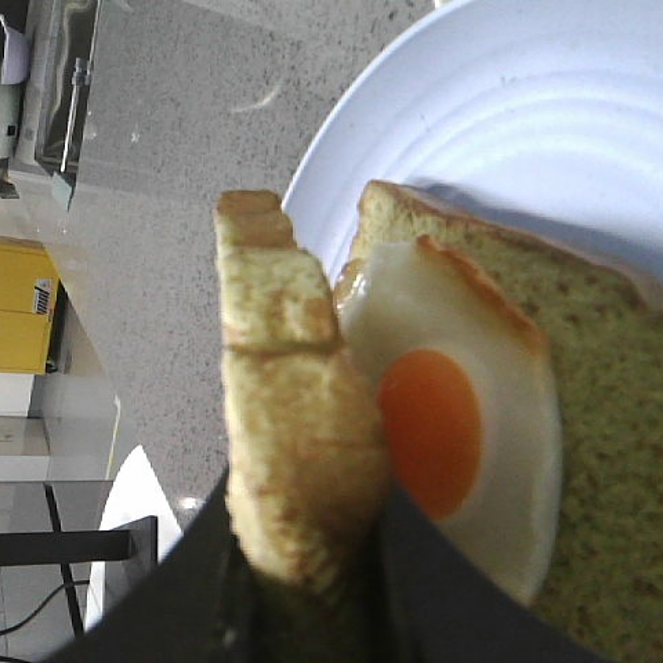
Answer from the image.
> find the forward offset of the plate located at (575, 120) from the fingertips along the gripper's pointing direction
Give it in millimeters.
74mm.
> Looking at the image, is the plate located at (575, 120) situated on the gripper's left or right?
Right.
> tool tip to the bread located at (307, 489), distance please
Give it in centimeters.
4.2cm.
